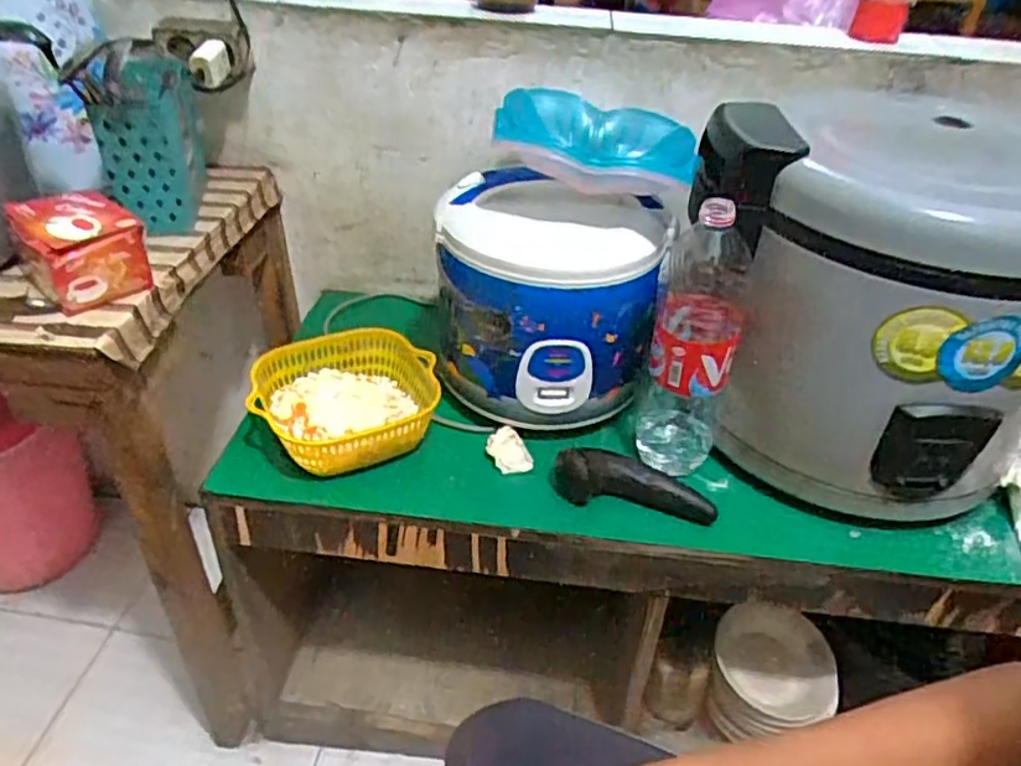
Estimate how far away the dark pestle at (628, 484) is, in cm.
81.4
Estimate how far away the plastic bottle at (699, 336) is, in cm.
77.8
